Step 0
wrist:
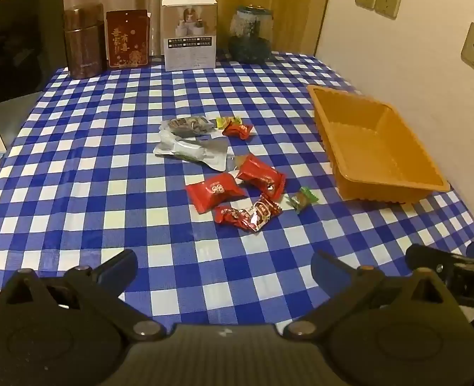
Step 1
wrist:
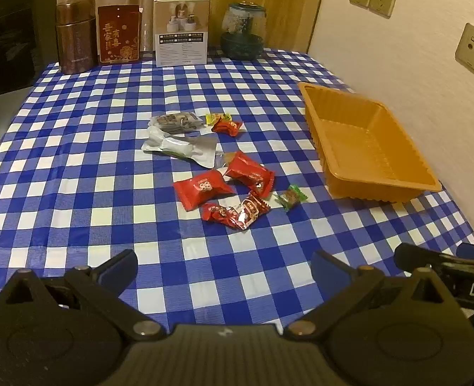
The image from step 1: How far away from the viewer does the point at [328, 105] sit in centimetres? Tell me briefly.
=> About 50.2 centimetres from the camera.
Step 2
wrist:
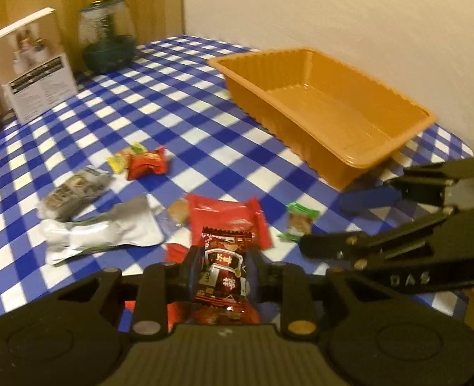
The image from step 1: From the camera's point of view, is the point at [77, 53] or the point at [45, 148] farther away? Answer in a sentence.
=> It's the point at [77, 53].
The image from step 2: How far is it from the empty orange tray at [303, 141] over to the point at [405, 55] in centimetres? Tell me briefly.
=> About 32.6 centimetres.
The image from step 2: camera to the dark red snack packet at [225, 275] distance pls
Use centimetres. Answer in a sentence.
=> The dark red snack packet at [225, 275] sits about 14.4 centimetres away.
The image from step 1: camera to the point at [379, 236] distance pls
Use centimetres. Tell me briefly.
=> About 33.5 centimetres from the camera.
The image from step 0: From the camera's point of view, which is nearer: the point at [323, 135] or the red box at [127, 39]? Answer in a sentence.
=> The point at [323, 135] is closest.
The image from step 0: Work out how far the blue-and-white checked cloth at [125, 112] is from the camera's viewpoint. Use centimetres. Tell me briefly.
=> About 46.7 centimetres from the camera.
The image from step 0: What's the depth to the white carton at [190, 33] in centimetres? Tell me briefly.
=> 55.6 centimetres or so.
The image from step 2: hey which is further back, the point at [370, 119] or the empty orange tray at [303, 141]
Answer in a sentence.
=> The point at [370, 119] is the more distant one.
